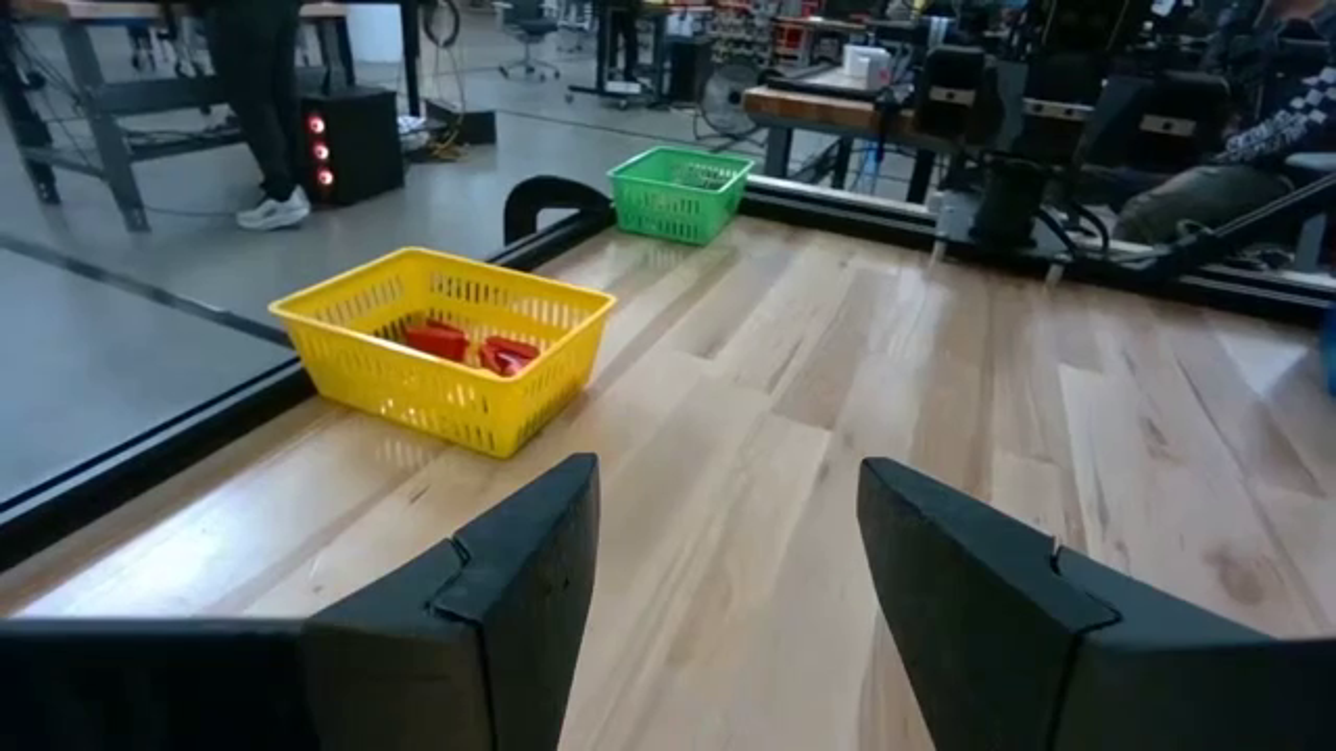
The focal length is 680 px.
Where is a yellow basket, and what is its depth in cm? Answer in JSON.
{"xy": [531, 316], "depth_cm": 42.0}
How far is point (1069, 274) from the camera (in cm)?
65.6
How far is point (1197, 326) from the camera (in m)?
0.580
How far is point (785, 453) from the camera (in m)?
0.375
